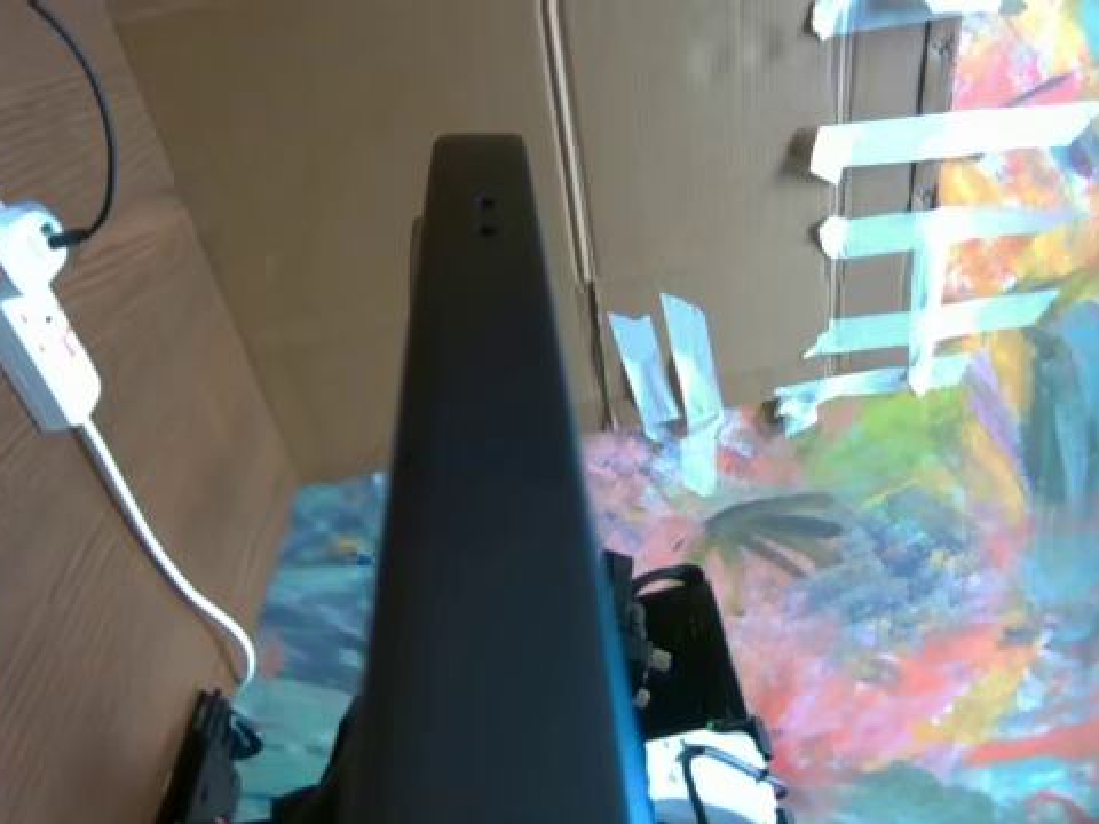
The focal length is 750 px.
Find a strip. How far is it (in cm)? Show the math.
Pixel: (1031, 127)
Endpoints: (812, 156), (1093, 119)
Size in pixels = √((1093 − 812)² + (156 − 119)²) = 283 px
Actual size ≈ 33.0 cm
Depth = focal length × actual size ÷ size in pixels = 750 × 33.0 ÷ 283 = 87.5 cm
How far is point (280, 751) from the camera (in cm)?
130.6
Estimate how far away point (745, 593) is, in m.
1.221
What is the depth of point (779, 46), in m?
0.791
